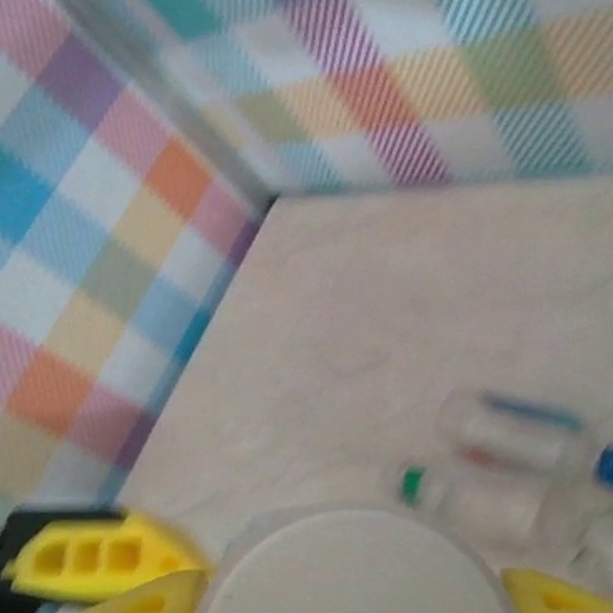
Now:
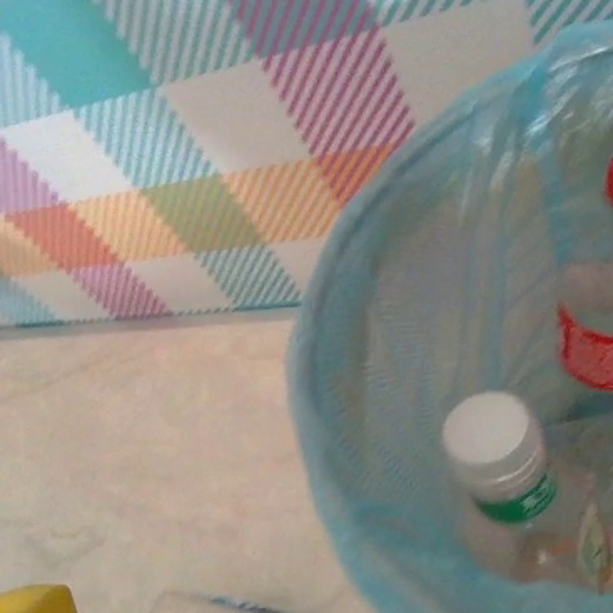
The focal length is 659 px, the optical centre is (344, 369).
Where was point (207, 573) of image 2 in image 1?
[485, 390]
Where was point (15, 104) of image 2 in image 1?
out of view
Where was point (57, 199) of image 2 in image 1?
[377, 56]
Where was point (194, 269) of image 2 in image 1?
[487, 130]
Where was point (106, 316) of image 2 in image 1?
[388, 182]
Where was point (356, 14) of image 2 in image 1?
out of view
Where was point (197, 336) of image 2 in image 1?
[480, 196]
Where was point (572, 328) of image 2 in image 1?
out of view
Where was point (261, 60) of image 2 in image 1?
out of view
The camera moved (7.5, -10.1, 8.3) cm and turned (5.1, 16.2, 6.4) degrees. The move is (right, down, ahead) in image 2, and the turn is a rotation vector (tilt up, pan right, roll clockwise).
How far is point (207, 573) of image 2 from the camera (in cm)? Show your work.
In image 1: (485, 390)
Lens distortion: small
Without the rotation = (485, 390) rotated by (-5.1, -16.2, -6.4) degrees = (302, 443)
Disparity in y = 443 - 573 = -130 px
Pixels from centre = 443 - 369 = 74 px
Depth = (focal length · move down - pixels from centre · move ahead) / disparity = (659 · (-10.1) - 74 · 8.3) / (-130) = (-6655.9 - 614.2) / (-130) = -7270.1 / (-130) = 55.9 cm
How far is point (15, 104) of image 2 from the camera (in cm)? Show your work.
In image 1: out of view, so can't triangulate
Estimated depth ≈ 51.7 cm
